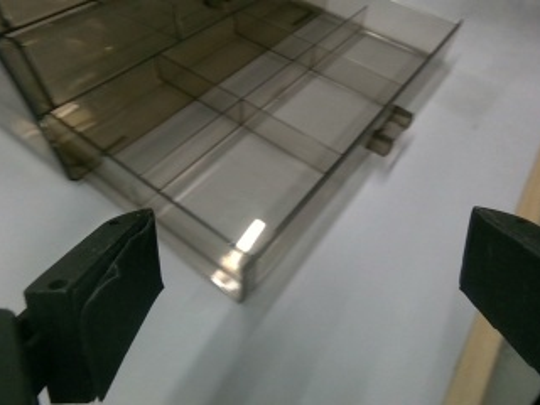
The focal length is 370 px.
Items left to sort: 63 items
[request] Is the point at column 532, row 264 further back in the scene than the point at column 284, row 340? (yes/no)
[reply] No
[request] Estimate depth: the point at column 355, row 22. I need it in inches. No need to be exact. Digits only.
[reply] 11
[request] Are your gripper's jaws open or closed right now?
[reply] Your gripper is open, with its two dark jaws far apart.
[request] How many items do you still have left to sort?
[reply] 63 items
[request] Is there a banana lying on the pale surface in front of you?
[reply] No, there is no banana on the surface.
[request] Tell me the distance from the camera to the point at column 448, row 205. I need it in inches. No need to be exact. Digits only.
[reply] 7
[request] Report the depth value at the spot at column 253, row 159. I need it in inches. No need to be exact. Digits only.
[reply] 8
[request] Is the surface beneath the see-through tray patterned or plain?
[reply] Plain, with no pattern
